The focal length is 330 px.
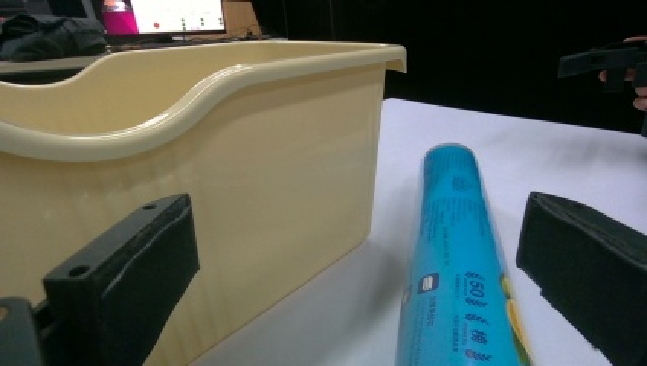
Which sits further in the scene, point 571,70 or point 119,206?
point 571,70

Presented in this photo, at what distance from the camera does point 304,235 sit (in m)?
0.224

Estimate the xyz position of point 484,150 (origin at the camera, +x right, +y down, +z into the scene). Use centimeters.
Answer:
(22.7, -4.7, 46.6)

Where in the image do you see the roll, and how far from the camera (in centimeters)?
(457, 258), 17.3 centimeters

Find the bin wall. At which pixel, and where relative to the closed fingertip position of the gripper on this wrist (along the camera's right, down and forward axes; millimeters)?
(252, 183), offset (-48, -7, 64)

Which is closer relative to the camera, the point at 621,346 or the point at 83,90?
the point at 621,346

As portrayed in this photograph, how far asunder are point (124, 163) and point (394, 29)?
1.087 meters

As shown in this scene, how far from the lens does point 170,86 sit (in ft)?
0.877

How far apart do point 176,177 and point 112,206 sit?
0.027m

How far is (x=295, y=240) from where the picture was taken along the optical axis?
0.717 feet

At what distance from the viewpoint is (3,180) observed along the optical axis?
102 millimetres

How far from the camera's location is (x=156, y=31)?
1.474 meters

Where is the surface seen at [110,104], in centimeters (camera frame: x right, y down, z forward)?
(-15.9, -5.9, 24.5)

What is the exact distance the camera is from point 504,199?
0.346 meters

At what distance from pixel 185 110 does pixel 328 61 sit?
0.260 feet

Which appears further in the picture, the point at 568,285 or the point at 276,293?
the point at 276,293

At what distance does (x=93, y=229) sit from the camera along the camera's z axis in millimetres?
126

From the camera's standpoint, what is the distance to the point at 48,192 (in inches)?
4.41

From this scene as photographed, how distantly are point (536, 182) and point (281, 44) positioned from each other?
317 mm
